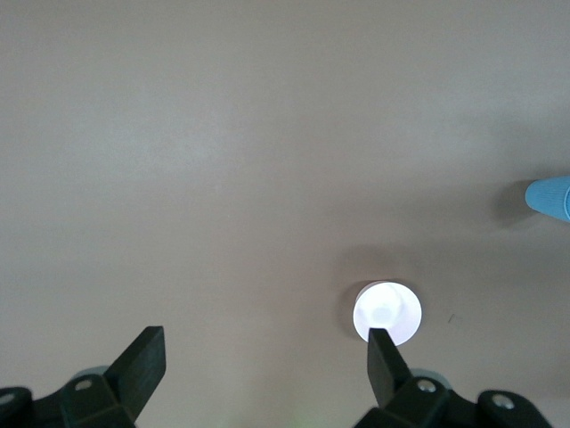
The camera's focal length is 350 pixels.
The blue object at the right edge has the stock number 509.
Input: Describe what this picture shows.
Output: A robot's black gripper fingers reach in from the bottom edge over a plain pale surface, with a round white cup-like object near the right finger and a blue cup-like object partly in view at the right edge.
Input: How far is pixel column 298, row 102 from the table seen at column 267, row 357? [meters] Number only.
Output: 0.469
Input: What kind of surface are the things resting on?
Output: A plain, smooth pale grey surface
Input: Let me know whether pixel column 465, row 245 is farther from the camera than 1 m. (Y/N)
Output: N
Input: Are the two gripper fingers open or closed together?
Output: Open, spread apart
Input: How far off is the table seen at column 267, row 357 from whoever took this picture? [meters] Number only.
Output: 0.656
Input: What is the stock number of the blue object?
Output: The blue object's stock number is 509.
